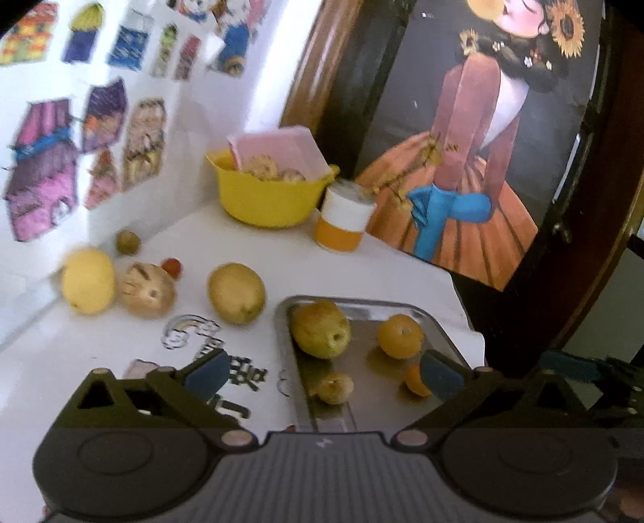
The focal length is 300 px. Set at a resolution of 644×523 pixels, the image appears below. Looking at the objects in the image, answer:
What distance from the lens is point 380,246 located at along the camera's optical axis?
579mm

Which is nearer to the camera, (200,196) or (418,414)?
(418,414)

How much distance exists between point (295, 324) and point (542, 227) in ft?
2.877

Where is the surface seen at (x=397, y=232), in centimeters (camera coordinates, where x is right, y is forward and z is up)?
(21.1, 83.4, 13.1)

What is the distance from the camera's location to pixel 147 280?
22.8 cm

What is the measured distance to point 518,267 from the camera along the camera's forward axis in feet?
2.686

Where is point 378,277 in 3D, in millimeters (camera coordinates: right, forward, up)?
(85, 466, 2)

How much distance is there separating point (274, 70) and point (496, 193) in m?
0.661

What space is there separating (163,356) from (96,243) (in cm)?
14.5

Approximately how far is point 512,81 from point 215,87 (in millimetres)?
755

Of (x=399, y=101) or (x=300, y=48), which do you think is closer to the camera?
(x=300, y=48)

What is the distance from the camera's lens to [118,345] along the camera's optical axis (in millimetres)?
206

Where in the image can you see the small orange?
(415,382)

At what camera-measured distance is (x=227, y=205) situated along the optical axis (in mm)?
450

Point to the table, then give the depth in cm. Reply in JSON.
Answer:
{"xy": [362, 265], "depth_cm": 48.4}

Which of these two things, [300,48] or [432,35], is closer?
[300,48]

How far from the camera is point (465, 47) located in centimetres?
54.6

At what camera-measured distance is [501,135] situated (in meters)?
0.645

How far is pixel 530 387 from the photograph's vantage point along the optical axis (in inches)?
2.87
